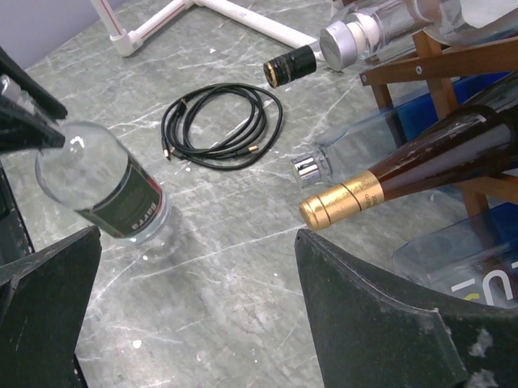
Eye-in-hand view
[request] In this wrist-cam shot, is the rack at (516, 54) right of the fingers?
[reply] Yes
[request] Figure out the distance from the fingertips to the wine bottle at (92, 177). Round it.
[reply] About 21 cm
[request] How far ahead, along the approach direction, is the rack at (516, 54) from the gripper fingers? Round it.
[reply] About 12 cm
